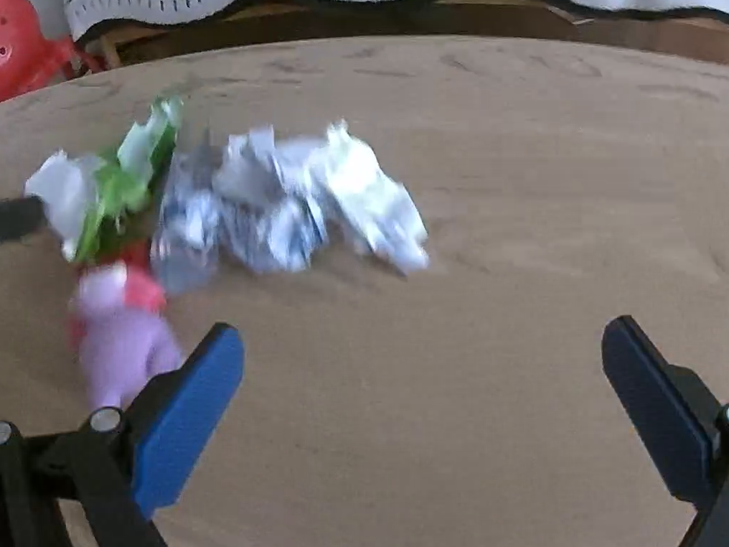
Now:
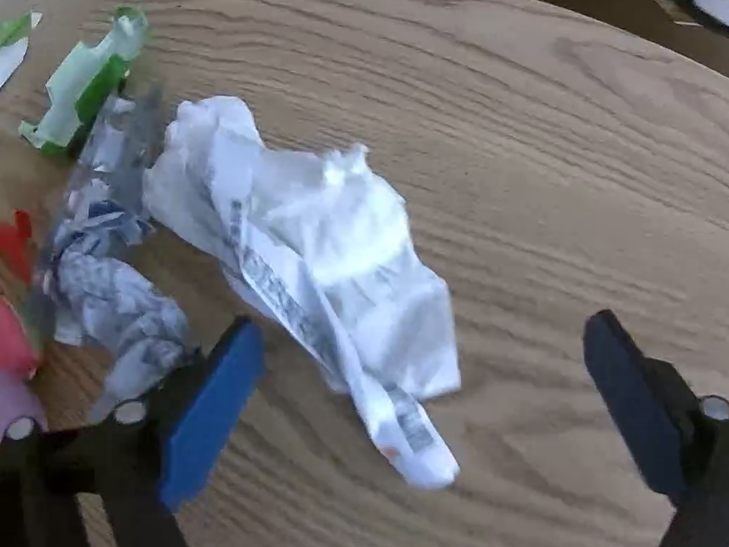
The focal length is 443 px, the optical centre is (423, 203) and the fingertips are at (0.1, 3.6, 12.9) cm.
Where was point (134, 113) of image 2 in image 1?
[194, 154]
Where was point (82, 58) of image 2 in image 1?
[138, 134]
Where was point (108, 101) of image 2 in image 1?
[174, 154]
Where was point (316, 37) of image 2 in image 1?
[295, 94]
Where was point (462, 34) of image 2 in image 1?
[403, 70]
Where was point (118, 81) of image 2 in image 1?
[173, 143]
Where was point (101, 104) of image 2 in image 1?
[165, 157]
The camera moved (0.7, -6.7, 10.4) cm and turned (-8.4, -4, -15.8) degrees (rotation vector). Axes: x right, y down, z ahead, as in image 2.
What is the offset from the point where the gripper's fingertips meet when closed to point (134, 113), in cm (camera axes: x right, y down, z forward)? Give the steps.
Match in image 1: (194, 154)
Lens distortion: too large to triangulate
Depth ≈ 14.7 cm
Right of the camera ≈ -11.6 cm
Down from the camera ≈ -3.6 cm
From the fingertips = (right, down, depth) - fingertips = (-11.6, -3.6, 14.7) - (0.1, 3.6, 12.9) = (-11.7, -7.2, 1.8) cm
Would the fingertips close on that exact spot? no
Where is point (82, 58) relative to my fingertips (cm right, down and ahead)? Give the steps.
Match in image 1: (138, 134)
Lens distortion: too large to triangulate
Depth ≈ 15.6 cm
Right of the camera ≈ -16.3 cm
Down from the camera ≈ -6.9 cm
From the fingertips = (right, down, depth) - fingertips = (-16.3, -6.9, 15.6) - (0.1, 3.6, 12.9) = (-16.4, -10.5, 2.7) cm
Would the fingertips close on that exact spot? no
